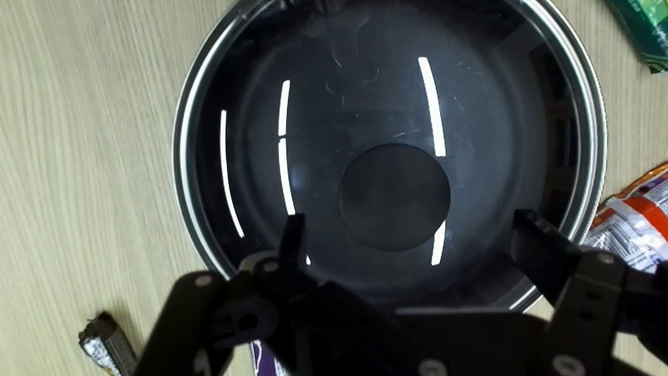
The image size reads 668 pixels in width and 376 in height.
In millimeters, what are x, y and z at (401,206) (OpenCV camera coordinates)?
(53, 15, 315)

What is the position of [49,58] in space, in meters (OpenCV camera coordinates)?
(-0.225, -0.102, 0.300)

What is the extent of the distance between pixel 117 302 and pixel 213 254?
154 mm

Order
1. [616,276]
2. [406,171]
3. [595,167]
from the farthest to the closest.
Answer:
[406,171], [595,167], [616,276]

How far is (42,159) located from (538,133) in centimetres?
39.9

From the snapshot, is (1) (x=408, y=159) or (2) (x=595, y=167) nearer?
(2) (x=595, y=167)

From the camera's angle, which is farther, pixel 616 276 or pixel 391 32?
pixel 391 32

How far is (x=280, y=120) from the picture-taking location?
0.301 m

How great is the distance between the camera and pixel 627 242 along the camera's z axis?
294mm

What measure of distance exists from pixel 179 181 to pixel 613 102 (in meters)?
0.327

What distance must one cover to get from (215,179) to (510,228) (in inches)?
9.33

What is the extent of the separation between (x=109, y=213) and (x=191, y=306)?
282 mm

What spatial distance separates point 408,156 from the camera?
12.03 inches

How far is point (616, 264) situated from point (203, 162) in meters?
0.242

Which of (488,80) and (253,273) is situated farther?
(488,80)

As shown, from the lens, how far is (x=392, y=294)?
328mm

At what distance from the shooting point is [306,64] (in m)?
0.291

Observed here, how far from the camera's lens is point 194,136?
259 mm

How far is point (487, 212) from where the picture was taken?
0.311m

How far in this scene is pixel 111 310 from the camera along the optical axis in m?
0.352

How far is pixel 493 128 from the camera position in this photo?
0.298 m

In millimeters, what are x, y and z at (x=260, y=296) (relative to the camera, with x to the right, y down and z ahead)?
(-22, 31, 110)

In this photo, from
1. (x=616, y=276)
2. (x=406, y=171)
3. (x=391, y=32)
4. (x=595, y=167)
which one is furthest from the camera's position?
(x=406, y=171)
